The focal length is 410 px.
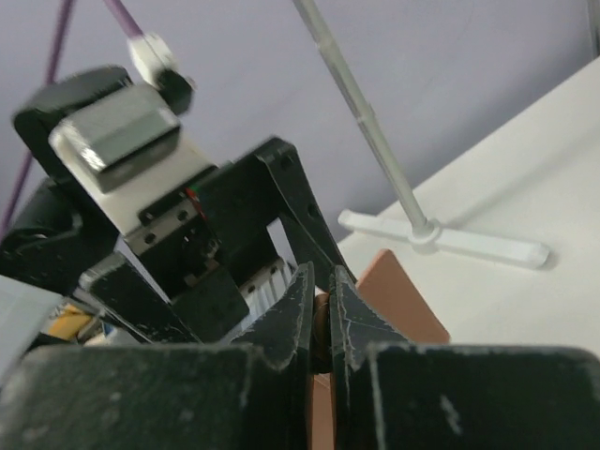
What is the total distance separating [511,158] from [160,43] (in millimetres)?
627

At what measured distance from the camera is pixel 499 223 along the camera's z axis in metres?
0.59

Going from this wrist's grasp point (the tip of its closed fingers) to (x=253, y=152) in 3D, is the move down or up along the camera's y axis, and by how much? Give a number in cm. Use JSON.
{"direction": "up", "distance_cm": 5.7}

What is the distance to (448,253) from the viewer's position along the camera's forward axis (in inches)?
24.04

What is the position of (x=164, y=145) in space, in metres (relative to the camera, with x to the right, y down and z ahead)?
(-0.063, -0.037, 0.193)

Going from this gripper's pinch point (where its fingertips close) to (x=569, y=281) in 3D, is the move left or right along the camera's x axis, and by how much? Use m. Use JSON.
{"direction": "right", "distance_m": 0.328}

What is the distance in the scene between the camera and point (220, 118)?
626 millimetres

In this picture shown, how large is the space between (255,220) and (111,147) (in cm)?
9.2

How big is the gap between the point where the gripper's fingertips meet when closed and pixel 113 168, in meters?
0.10

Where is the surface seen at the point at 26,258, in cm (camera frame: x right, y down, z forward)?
(-18.8, 2.3, 29.1)

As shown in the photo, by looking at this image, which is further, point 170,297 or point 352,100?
point 352,100

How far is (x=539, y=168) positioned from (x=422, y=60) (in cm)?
25.4

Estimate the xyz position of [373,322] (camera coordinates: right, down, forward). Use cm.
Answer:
(1.7, 2.2, 9.1)

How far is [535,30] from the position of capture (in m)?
0.66

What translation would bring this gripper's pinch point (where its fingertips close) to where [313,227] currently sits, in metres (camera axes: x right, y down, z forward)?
(0.000, -0.016, 0.086)

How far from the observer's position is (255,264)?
268 mm

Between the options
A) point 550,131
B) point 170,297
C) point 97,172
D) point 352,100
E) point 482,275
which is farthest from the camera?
point 550,131

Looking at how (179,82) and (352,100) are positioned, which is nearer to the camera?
(179,82)

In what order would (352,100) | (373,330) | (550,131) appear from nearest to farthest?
(373,330) → (352,100) → (550,131)

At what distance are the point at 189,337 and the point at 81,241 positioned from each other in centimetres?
12.5

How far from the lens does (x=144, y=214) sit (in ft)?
0.69

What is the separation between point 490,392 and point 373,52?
0.66 m

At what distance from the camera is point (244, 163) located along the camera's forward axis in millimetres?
223

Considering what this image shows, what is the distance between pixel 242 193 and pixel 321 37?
0.919 ft

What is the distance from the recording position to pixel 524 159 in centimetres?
63.5

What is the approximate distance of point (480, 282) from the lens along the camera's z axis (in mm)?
550

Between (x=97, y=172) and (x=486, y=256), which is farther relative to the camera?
(x=486, y=256)
